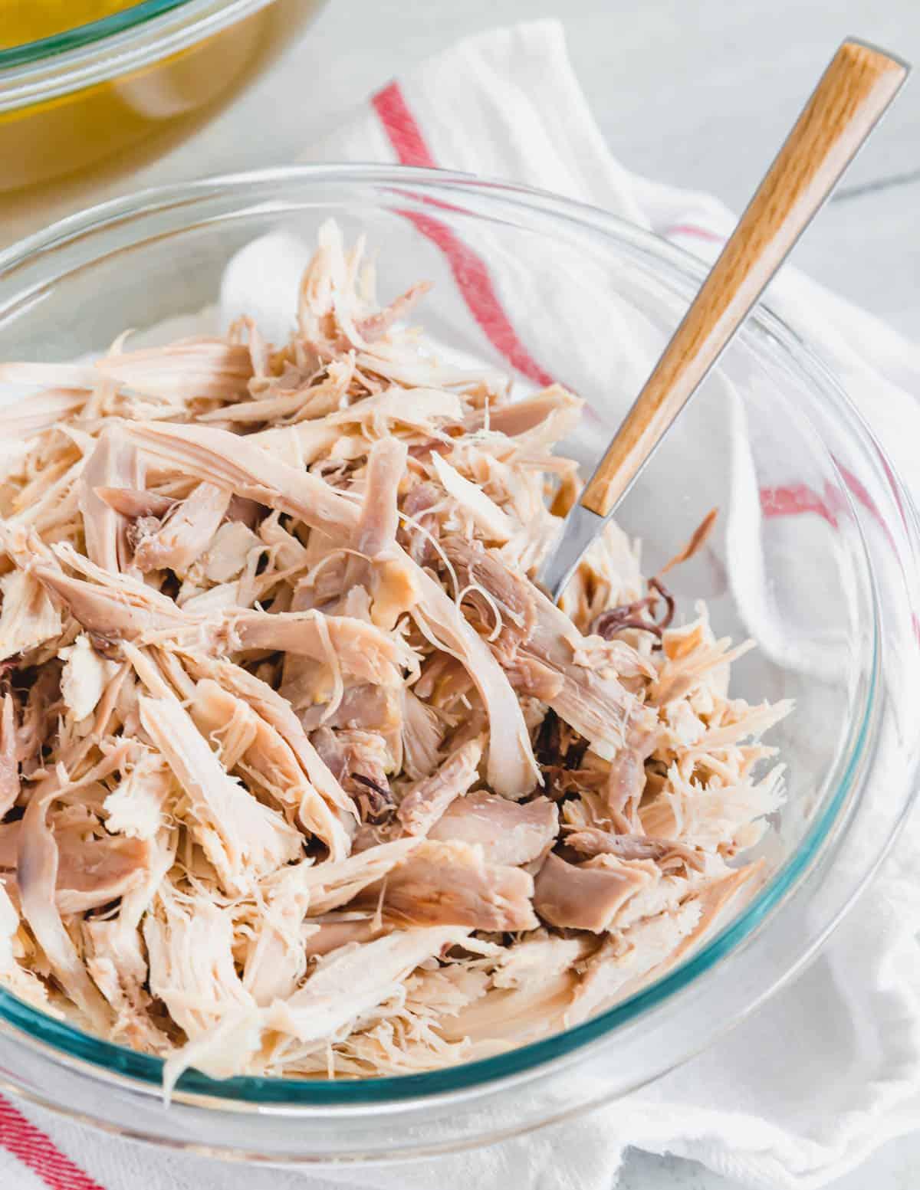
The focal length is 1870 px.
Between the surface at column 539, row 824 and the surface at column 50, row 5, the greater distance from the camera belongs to the surface at column 50, row 5.
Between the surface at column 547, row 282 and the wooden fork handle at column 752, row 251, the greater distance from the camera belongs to the surface at column 547, row 282.
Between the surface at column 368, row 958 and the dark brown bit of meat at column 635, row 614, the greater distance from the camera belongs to the dark brown bit of meat at column 635, row 614.
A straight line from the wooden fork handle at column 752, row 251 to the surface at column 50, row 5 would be 0.21 m long.
